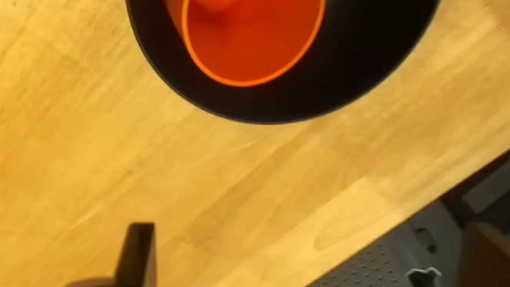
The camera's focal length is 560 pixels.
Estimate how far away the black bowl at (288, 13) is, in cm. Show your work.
Actual size ≈ 16.4 cm
Endpoints: (129, 13), (433, 13)
Apparent size = 433 − 129 = 304 px
Depth = focal length × actual size ÷ apparent size = 560 × 16.4 ÷ 304 = 30.2 cm
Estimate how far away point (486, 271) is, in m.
0.146
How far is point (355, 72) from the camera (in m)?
0.341
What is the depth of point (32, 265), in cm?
52.3
